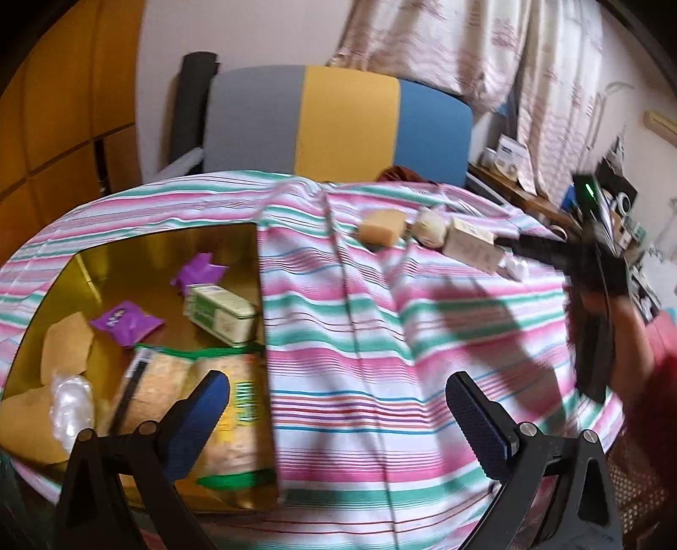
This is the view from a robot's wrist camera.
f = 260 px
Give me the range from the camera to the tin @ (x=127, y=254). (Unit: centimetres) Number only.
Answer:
24.8
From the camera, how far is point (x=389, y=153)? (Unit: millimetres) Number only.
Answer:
904
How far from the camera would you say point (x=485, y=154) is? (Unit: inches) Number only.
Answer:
46.0
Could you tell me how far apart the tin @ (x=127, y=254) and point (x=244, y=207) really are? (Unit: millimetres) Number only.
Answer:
218
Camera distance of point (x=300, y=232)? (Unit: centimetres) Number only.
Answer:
33.1
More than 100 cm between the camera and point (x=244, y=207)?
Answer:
nope
